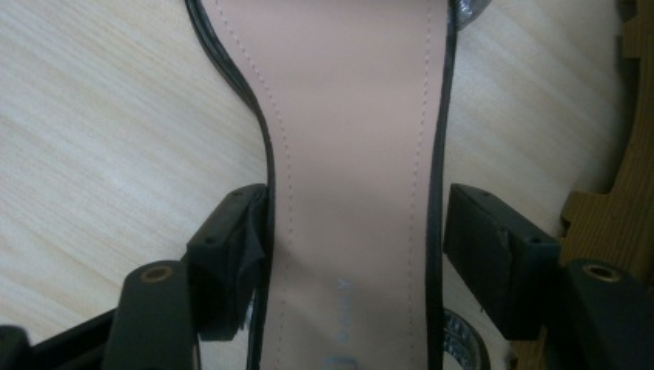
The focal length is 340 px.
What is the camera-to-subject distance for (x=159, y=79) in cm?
12.4

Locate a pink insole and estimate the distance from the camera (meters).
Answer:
(347, 116), 0.086 meters

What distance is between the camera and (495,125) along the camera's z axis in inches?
4.82

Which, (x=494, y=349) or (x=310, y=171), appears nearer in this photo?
(x=310, y=171)

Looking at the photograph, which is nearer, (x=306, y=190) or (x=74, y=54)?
(x=306, y=190)

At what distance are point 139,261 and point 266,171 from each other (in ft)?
0.211

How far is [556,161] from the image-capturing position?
12.4cm

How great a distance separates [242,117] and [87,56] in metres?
0.062

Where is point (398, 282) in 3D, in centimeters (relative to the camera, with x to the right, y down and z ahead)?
(1.9, 2.6, 8.7)

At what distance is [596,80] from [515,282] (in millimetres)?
95

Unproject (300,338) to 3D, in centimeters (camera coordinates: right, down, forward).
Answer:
(-0.7, 4.0, 8.8)

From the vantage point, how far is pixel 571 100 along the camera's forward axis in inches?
4.71

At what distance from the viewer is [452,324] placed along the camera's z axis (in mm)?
130

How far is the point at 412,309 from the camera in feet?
0.288

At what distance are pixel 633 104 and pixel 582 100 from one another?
0.018 metres

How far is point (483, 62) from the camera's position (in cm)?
11.9

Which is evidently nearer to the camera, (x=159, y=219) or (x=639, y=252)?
(x=639, y=252)

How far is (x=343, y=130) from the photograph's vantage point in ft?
0.283
